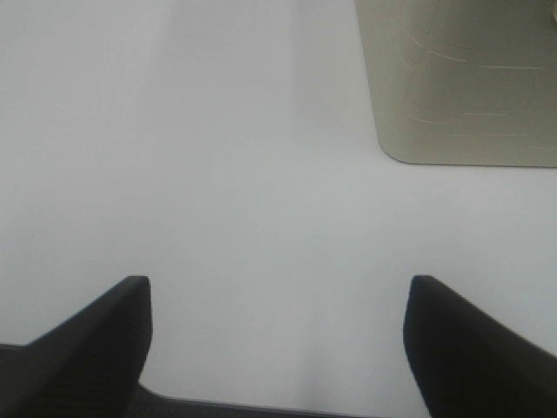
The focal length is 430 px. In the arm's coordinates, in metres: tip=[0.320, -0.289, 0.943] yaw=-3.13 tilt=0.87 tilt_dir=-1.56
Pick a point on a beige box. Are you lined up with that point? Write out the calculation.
Beige box: at (461, 79)
Spot straight below the gripper: (272, 388)
Gap right in the image ≈ 0.144 m
Gap up in the image ≈ 0.207 m
Image right, in the arm's axes = (cos(yaw), sin(yaw)) = (cos(-3.13), sin(-3.13)) = (-1.000, -0.012)
Image up, in the arm's axes = (-sin(yaw), cos(yaw)) = (0.012, -1.000)
Move = gap right × image right + gap up × image up = 0.144 × (-1.000, -0.012) + 0.207 × (0.012, -1.000) = (-0.142, -0.209) m
Goal = tip + move = (0.320, -0.289) + (-0.142, -0.209) = (0.178, -0.498) m
Length of the move = √((-0.142)² + (-0.209)²) = 0.253 m
Lined up (within 0.02 m)? 0.253 ≥ 0.02, so no
